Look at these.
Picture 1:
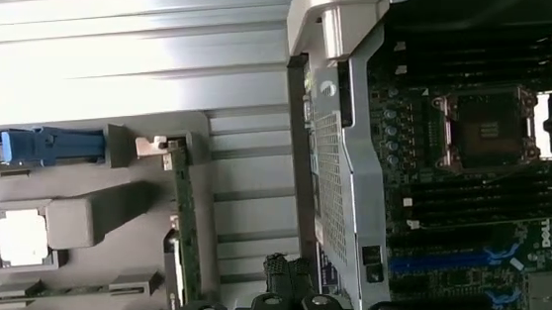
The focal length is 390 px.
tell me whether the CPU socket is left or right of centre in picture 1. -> right
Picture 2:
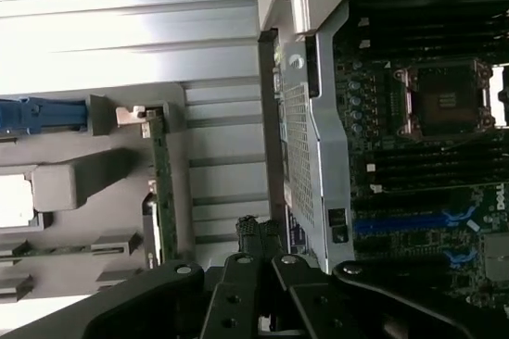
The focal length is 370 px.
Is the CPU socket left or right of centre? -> right
